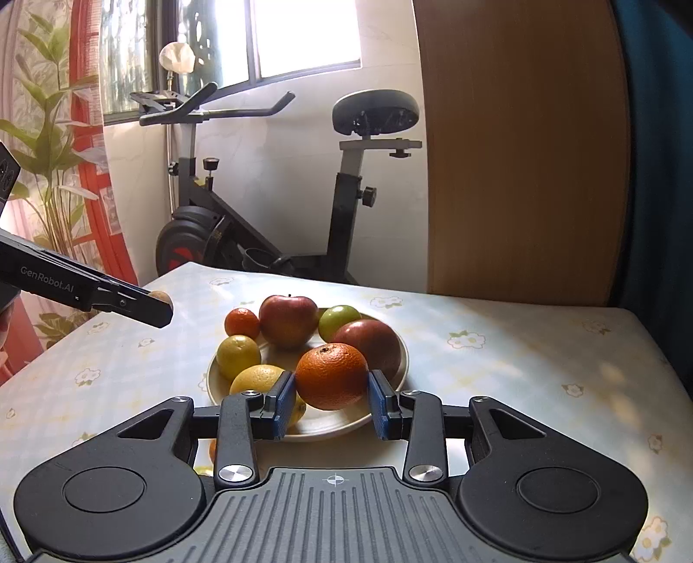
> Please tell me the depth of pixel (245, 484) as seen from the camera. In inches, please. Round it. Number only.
2
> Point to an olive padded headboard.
Olive padded headboard not found.
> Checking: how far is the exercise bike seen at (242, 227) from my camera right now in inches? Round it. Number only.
38
